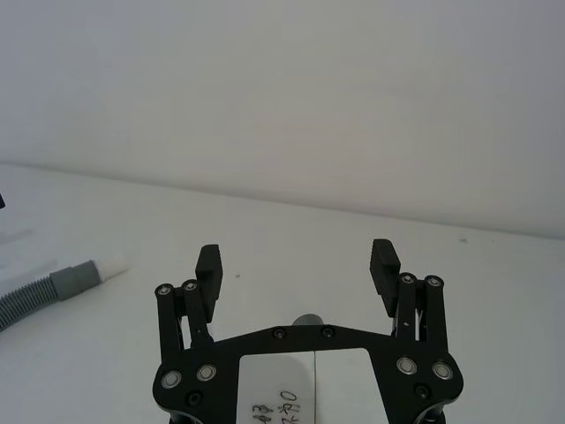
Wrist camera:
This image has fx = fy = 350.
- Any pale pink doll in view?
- No
- At which pixel can you see a smooth grey cuff, and how far away, in inches? (Use 'unknown' if it's out of view.)
- (75, 279), 12.3 inches
